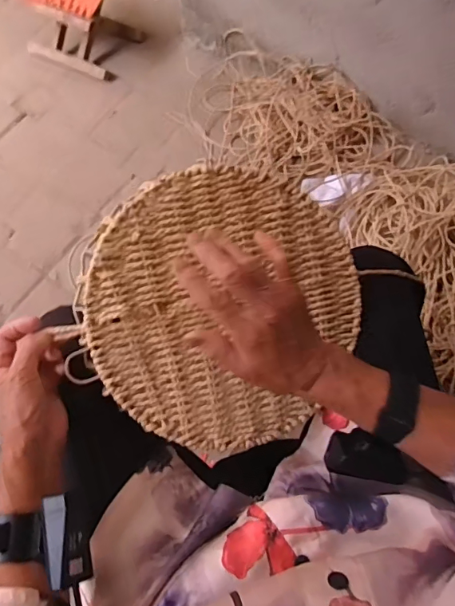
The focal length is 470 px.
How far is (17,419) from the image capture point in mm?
416

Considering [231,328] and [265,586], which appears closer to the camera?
[265,586]

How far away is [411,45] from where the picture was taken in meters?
1.124

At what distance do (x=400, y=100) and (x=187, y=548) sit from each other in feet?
4.047

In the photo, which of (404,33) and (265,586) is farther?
(404,33)

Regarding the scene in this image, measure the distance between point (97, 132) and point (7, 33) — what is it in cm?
50.9

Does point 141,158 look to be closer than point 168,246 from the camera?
No

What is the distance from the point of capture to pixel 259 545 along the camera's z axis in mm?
346

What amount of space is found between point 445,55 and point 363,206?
38.4 cm

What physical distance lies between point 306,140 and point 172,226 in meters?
0.929

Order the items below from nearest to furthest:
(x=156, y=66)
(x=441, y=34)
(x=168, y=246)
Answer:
(x=168, y=246)
(x=441, y=34)
(x=156, y=66)

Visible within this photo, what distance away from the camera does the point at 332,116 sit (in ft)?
4.207

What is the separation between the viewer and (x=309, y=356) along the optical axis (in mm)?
397

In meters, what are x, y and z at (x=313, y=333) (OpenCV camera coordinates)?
(0.076, 0.027, 0.414)

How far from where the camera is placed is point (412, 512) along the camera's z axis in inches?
14.13

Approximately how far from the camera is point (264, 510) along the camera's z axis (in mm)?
361

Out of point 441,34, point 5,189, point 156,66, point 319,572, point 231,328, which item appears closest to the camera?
point 319,572

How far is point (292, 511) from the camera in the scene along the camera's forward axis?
0.355 meters

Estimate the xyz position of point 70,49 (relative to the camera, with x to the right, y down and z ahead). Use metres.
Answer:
(-0.477, -0.771, 1.423)

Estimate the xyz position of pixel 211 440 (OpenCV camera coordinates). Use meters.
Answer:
(-0.016, 0.141, 0.478)

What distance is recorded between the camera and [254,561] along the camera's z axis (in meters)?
0.341

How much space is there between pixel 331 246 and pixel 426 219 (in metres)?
0.668

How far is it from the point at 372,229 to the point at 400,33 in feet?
1.535
